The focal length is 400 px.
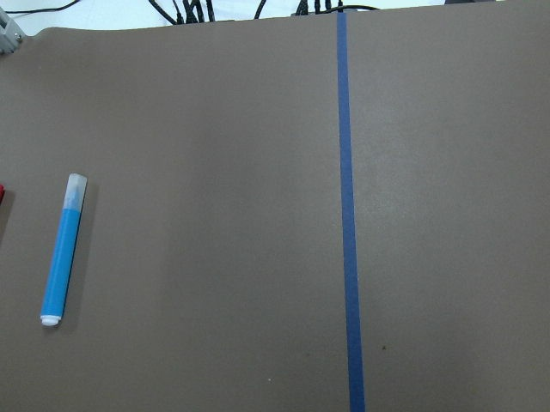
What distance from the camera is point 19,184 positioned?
1.253ft

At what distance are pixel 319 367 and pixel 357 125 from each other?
0.212 metres

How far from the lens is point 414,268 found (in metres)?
0.305

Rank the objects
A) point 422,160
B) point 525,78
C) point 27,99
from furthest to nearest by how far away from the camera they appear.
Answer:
point 27,99
point 525,78
point 422,160

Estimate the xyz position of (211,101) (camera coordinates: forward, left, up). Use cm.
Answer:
(39.8, 6.4, 10.4)

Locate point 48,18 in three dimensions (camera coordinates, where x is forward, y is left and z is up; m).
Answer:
(0.657, 0.377, 0.311)

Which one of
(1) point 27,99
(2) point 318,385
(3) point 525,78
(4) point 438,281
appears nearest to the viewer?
(2) point 318,385

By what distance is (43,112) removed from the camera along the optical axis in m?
0.418

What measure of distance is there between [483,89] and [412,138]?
0.086 meters

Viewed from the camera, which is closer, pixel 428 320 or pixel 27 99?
pixel 428 320

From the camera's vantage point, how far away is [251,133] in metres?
0.376

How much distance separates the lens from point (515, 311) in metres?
0.284

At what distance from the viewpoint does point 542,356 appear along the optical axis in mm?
269

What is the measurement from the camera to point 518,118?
1.148 ft

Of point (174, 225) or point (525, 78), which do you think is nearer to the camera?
point (174, 225)

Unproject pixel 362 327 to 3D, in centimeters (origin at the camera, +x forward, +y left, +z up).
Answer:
(29.1, -6.4, -9.0)

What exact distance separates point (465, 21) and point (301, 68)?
0.576 ft

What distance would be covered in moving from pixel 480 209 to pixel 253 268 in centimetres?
18.9

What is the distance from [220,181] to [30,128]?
219 mm

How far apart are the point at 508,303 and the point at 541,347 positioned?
34mm

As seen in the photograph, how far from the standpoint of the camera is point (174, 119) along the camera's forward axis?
394mm

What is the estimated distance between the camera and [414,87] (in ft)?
1.236
